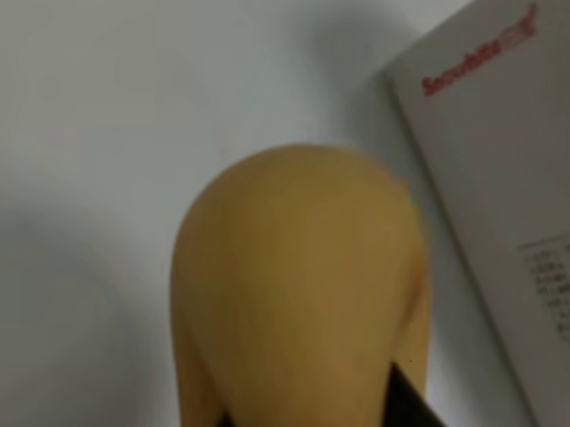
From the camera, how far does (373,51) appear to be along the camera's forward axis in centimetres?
24.9

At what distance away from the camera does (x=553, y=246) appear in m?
0.205

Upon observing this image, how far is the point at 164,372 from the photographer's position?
20.6cm

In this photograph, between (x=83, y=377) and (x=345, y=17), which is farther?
(x=345, y=17)

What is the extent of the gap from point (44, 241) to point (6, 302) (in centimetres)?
1.8

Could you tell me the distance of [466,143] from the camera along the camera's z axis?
223mm

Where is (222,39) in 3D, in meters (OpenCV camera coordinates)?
(-0.020, -0.054, 0.230)

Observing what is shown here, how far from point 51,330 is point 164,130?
0.063 metres

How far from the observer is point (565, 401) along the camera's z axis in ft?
0.722

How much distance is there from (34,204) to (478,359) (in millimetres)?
144

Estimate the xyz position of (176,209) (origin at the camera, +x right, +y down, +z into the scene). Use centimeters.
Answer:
(-3.1, -0.1, 21.5)

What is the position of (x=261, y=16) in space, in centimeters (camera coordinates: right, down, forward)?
(-0.8, -6.3, 23.7)

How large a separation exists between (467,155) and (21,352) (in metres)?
0.137

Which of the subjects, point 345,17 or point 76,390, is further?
point 345,17

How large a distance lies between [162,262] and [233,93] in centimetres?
5.6

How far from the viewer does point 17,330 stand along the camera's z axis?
196 mm

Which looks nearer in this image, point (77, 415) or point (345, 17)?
point (77, 415)

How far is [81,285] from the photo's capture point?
0.666ft

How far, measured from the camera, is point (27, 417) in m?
0.193

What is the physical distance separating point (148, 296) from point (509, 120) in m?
0.111

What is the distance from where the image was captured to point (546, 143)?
0.647ft
